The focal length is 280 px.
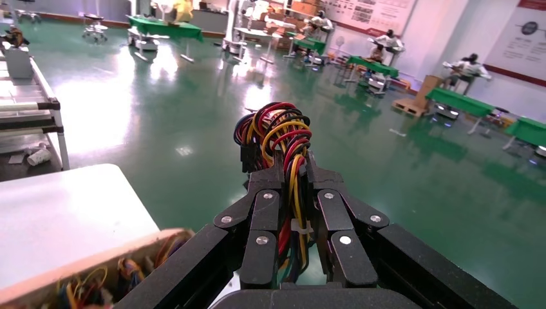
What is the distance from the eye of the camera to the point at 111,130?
8.180 ft

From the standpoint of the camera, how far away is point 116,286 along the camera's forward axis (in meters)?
0.513

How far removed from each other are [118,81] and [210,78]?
130.6 cm

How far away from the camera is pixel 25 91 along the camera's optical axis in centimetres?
122.2

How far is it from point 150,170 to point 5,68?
104.1 centimetres

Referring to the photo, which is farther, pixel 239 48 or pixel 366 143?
pixel 239 48

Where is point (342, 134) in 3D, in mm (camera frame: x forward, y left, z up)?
(3652, -873, 304)

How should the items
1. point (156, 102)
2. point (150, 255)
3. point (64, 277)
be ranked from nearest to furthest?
point (64, 277) < point (150, 255) < point (156, 102)

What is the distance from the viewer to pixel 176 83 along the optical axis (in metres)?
3.784

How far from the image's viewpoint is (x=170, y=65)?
4312 mm

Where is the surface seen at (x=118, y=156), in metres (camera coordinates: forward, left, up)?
(2.213, 1.243, 0.007)

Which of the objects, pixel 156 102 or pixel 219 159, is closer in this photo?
pixel 219 159

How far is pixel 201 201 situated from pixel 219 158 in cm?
60.5

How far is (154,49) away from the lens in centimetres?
474.3

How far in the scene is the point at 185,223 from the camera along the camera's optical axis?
1840mm

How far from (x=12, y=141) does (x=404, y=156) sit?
3663 mm

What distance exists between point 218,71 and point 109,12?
104.07 inches

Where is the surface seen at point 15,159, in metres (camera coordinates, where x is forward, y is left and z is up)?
(1.482, 1.385, -0.009)

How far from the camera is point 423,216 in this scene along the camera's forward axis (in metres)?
2.532

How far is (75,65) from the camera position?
3.483 m

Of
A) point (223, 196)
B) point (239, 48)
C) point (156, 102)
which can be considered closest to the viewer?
point (223, 196)

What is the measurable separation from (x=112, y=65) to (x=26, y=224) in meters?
3.603
